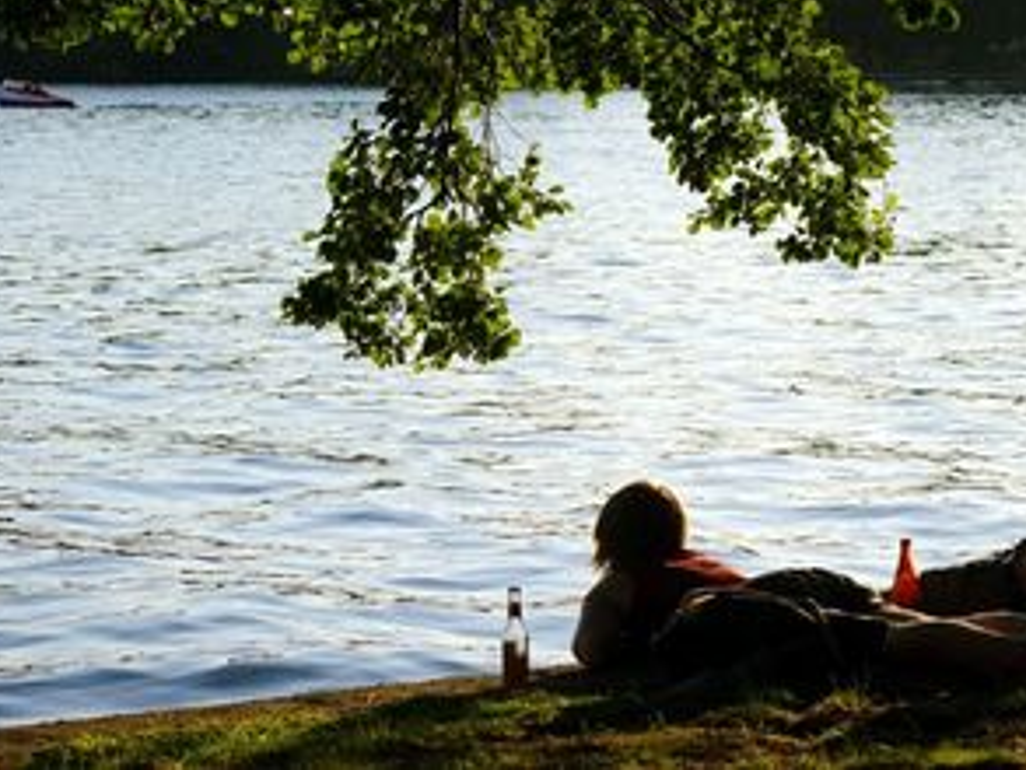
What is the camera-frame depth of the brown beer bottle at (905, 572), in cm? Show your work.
Edges: (911, 538), (896, 605)
True span across the line of sight ~ 32.4 cm
Apparent span = sqrt((911 - 896)**2 + (605 - 538)**2) = 69 px
Focal length ~ 2880 px
Depth = focal length * true span / apparent span = 2880 * 32.4 / 69 = 1352.3 cm
